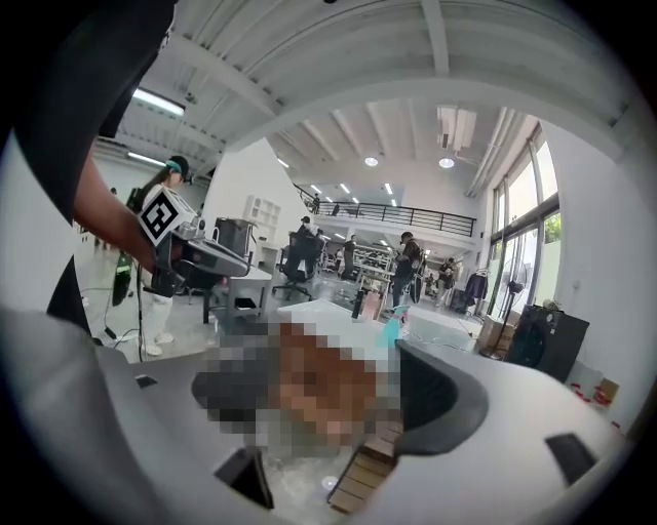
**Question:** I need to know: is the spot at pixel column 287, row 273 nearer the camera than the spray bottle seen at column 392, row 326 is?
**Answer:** No.

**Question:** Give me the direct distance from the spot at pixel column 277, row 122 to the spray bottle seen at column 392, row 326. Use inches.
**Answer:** 109.2 in.

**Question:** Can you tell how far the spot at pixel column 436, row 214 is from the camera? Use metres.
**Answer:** 6.168 m.

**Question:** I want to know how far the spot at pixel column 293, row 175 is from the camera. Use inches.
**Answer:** 397.4 in.

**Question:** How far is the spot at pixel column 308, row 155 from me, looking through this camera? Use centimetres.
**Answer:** 838.3 cm.

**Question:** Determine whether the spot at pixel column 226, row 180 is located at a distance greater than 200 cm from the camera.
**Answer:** Yes.

